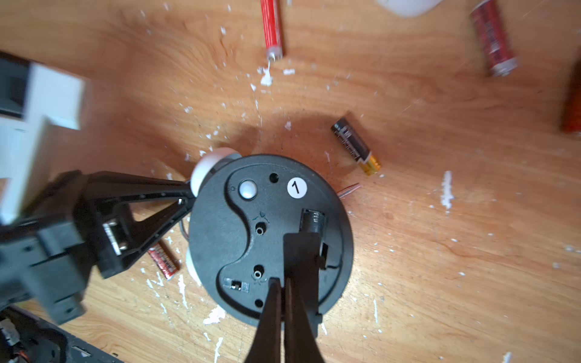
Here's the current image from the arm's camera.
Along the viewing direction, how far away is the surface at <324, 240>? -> 0.132 meters.
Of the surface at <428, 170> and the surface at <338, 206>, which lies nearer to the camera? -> The surface at <338, 206>.
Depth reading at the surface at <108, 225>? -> 0.145 meters.
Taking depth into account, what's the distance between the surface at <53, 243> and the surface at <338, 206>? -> 0.164 meters.
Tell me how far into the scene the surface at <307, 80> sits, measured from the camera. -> 0.176 meters.
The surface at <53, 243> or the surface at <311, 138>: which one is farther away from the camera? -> The surface at <311, 138>.
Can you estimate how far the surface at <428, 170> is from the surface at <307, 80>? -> 0.122 meters.
